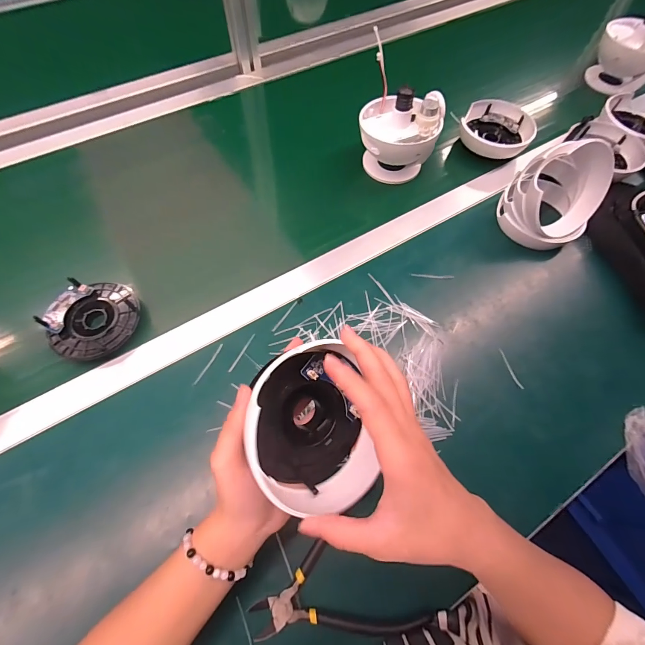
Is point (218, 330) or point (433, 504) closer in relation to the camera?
point (433, 504)

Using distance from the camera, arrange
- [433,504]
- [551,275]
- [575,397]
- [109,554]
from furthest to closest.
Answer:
[551,275] > [575,397] > [109,554] > [433,504]

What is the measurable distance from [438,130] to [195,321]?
42.7 cm

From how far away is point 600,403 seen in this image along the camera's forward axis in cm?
38.7

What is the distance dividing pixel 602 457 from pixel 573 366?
0.105 m

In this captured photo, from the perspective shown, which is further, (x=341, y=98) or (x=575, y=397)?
(x=341, y=98)

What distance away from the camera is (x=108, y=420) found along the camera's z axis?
35.2cm

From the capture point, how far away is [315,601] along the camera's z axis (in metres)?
0.292

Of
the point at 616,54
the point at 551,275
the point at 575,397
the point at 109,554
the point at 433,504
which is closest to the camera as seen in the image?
the point at 433,504

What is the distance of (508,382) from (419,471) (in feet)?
0.847

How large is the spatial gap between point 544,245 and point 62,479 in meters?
0.639

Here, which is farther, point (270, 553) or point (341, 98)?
point (341, 98)

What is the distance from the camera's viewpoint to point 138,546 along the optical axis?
31.4cm

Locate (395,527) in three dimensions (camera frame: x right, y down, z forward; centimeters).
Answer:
(4.1, 11.6, 18.6)

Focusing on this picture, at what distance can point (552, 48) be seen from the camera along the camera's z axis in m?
1.143

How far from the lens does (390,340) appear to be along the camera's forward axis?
40.1cm

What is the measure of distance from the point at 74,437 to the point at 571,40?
1.743 meters

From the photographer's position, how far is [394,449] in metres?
0.185

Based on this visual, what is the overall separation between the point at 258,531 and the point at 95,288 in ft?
1.152

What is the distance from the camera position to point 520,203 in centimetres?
43.4

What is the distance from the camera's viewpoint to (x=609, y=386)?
401mm

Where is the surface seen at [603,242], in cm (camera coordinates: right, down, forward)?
(39.8, -11.3, 46.5)

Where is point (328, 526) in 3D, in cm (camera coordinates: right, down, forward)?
(0.4, 12.5, 20.2)
